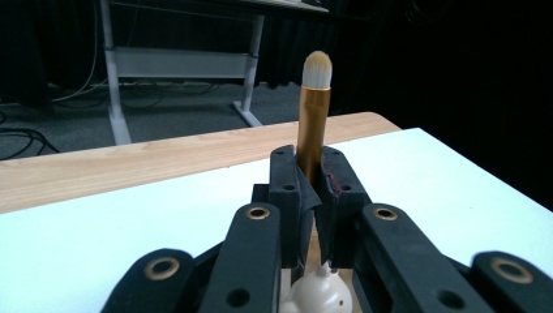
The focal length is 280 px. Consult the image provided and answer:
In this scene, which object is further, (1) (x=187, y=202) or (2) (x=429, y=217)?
(2) (x=429, y=217)

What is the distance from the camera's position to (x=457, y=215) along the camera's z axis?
34.5 cm

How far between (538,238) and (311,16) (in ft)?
3.37

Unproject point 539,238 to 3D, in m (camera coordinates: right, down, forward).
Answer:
(0.320, 0.099, 0.343)

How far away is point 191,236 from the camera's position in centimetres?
24.1

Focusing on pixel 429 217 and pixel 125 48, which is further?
pixel 125 48

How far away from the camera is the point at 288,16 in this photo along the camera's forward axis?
1.07 m

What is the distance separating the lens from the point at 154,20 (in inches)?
53.72

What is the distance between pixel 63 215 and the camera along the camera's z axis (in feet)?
0.76

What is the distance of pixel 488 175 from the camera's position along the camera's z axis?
0.45 meters

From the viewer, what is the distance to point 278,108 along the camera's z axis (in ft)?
6.90

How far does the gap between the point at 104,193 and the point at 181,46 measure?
1426 millimetres

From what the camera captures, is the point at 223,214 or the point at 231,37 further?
the point at 231,37

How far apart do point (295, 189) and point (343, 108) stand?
1.47 meters

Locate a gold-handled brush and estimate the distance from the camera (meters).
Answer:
[312,118], 0.093 meters

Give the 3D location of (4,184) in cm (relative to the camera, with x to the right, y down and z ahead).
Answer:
(-25.7, 2.6, 26.5)

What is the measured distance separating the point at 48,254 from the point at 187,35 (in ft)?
4.90

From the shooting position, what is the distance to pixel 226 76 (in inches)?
66.70
